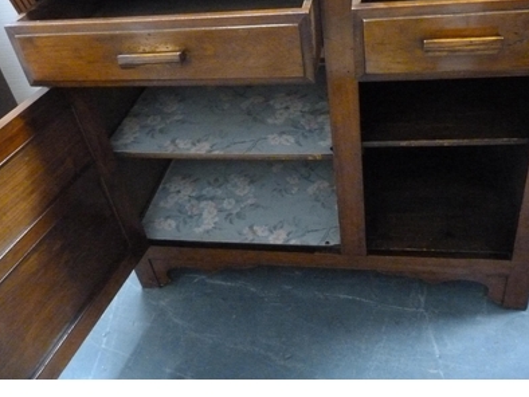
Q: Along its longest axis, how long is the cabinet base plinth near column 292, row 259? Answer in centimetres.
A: 106
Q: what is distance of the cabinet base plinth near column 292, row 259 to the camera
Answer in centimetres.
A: 197
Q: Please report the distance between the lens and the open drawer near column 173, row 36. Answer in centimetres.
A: 144
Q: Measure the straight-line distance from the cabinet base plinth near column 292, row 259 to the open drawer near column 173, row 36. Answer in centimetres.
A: 81
